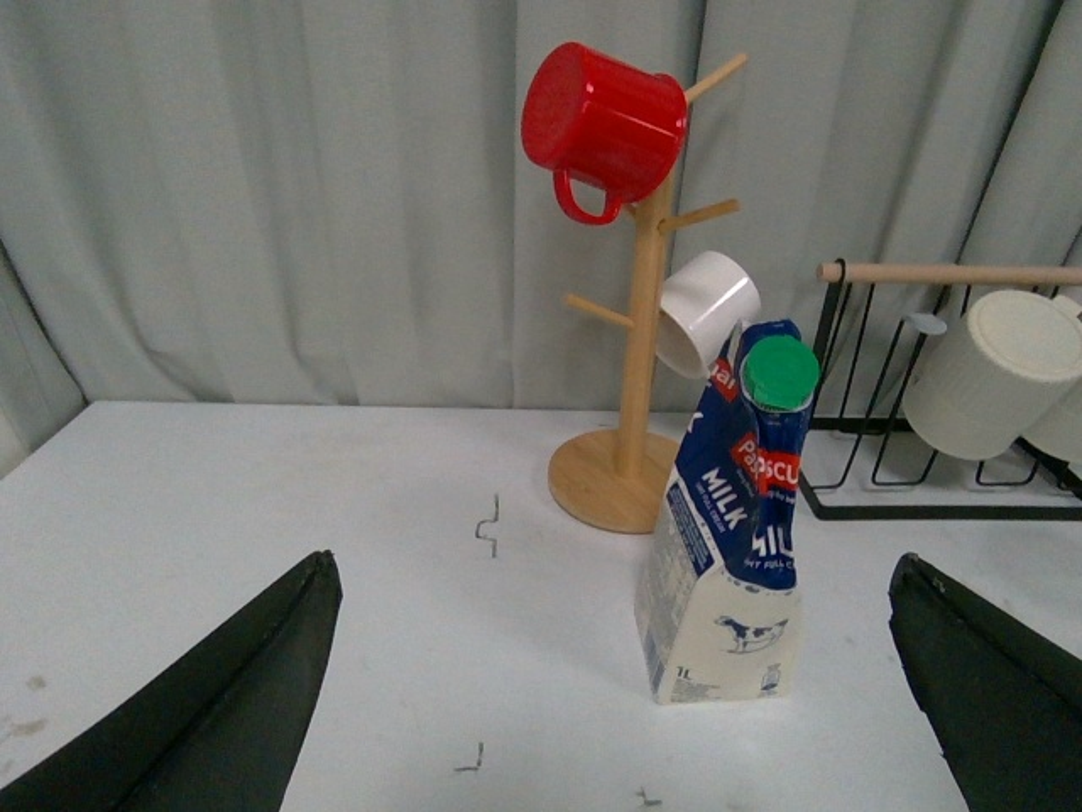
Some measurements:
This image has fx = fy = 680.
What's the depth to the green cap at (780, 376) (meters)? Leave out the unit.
0.281
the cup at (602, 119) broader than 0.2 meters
no
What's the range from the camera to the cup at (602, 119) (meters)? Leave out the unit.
0.357
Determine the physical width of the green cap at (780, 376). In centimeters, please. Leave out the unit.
3.0
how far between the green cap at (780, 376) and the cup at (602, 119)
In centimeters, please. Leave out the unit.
17.4
